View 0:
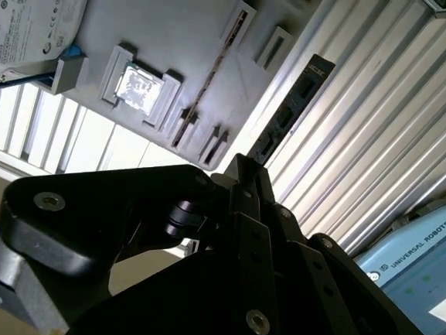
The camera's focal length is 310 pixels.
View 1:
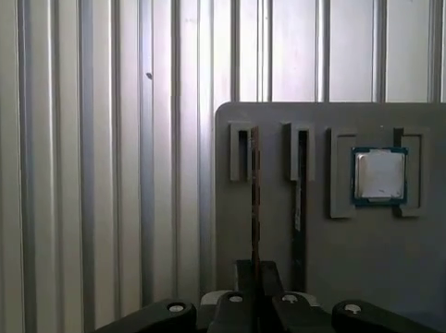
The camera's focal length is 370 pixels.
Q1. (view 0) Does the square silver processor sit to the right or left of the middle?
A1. Left

